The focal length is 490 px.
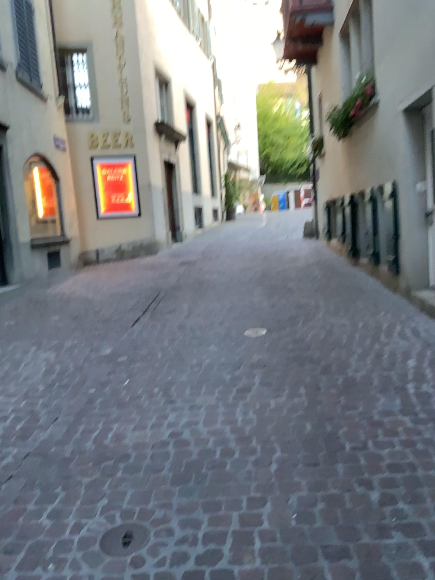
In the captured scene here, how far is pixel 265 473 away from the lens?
2.27 meters

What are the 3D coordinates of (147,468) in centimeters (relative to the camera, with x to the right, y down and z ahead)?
(-34, 91, 240)

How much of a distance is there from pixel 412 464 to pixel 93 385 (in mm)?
2157

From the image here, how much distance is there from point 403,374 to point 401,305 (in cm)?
154

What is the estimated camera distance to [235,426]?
2740 millimetres

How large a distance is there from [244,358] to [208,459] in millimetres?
1453

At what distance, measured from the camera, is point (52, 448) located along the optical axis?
2656 mm

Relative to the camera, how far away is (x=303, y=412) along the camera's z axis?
9.27ft

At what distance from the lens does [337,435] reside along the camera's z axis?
2537 mm

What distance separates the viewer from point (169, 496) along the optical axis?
7.11ft

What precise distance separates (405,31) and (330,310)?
2649 millimetres

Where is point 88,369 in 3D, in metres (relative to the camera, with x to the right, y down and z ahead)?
(-0.98, 0.66, 3.73)

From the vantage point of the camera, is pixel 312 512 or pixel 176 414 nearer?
pixel 312 512

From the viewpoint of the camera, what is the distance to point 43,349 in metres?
4.10

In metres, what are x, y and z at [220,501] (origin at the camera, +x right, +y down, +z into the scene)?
(0.01, 0.94, 2.10)

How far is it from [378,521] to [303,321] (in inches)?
105

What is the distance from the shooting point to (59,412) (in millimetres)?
3082

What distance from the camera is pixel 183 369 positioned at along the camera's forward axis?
3.70m

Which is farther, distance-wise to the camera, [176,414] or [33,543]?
[176,414]

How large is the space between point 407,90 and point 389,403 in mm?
3144
